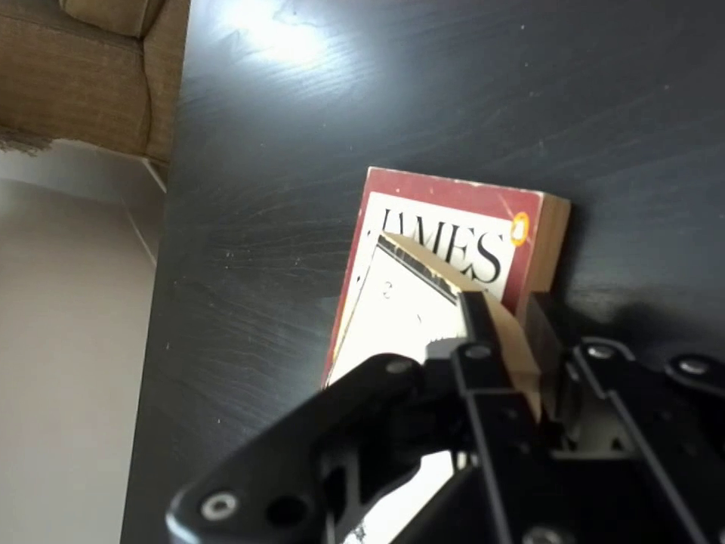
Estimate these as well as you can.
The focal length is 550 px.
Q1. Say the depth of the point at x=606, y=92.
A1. Roughly 185mm from the viewpoint.

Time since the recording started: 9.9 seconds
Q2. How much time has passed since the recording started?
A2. 9.9 seconds

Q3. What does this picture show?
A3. A black gripper is holding a white-covered book over a red-bordered book on a dark table, with brown upholstered furniture in the background.

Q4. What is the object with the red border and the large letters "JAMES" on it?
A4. It is a paperback book.

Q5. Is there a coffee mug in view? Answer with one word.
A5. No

